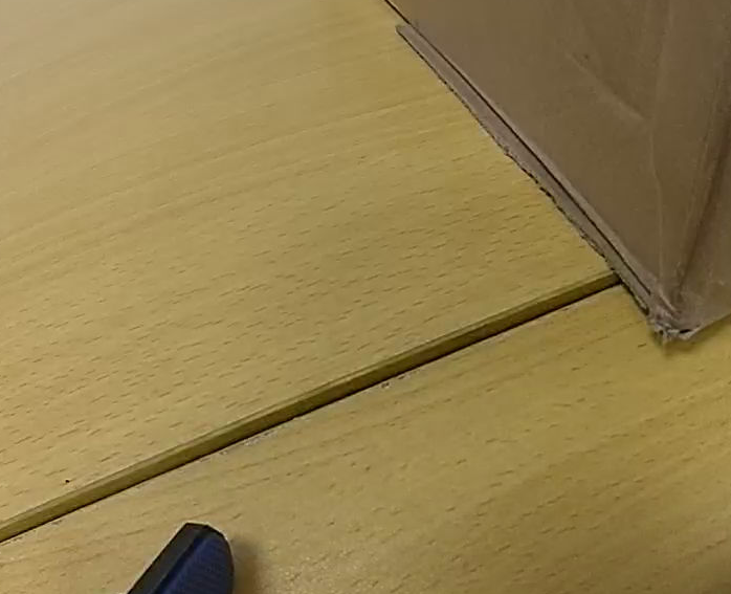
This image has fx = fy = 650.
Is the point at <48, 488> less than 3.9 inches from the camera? no
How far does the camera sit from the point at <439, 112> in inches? 8.7
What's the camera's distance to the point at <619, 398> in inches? 5.7
